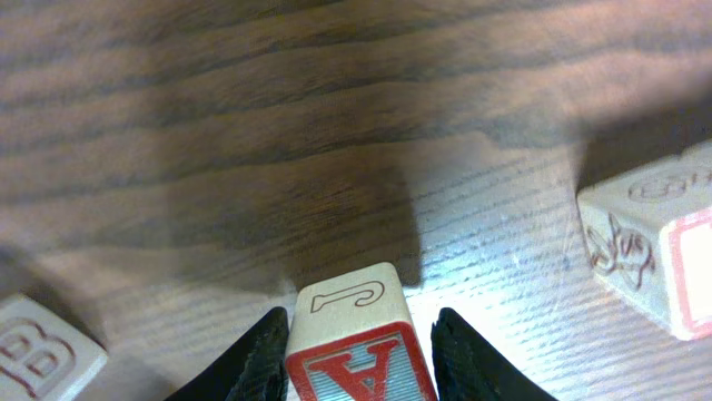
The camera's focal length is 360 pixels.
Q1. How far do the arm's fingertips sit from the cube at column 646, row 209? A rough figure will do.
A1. 8cm

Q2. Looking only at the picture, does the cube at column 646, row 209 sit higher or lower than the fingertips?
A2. higher

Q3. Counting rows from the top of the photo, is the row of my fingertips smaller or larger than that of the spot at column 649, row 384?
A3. smaller

